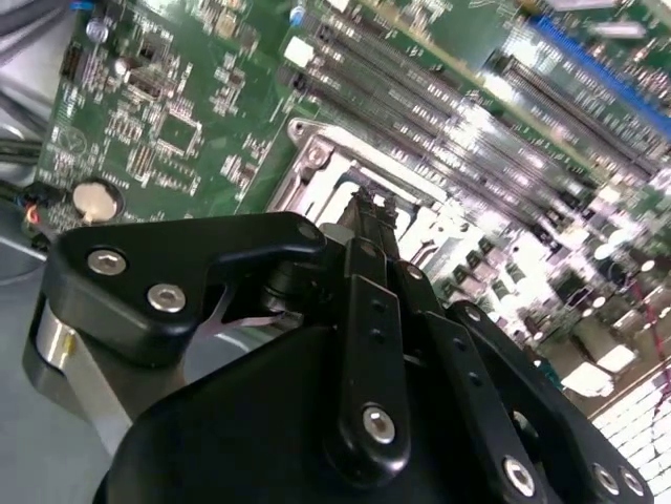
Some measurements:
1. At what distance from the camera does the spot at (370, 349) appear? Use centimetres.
About 7.7 centimetres from the camera.
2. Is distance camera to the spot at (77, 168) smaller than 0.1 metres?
No
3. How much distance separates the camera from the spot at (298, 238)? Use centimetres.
I'd estimate 10.8 centimetres.
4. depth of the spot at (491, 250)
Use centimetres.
The depth is 20.9 centimetres.
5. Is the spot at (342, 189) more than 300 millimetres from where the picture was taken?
No
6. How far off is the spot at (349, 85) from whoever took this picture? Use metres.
Depth: 0.172 metres.
